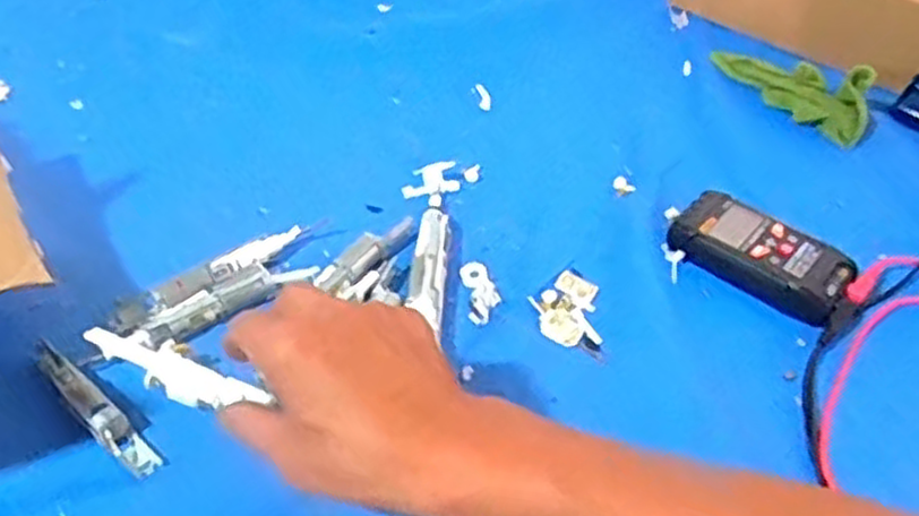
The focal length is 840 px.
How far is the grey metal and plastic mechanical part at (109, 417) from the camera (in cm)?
46.5
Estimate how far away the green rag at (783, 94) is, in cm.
70.0
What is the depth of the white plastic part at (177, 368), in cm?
46.8
